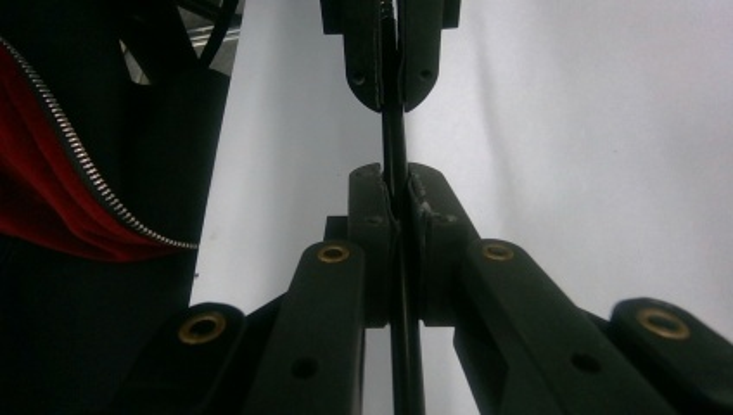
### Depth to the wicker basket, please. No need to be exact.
No wicker basket in view, so I can't say.

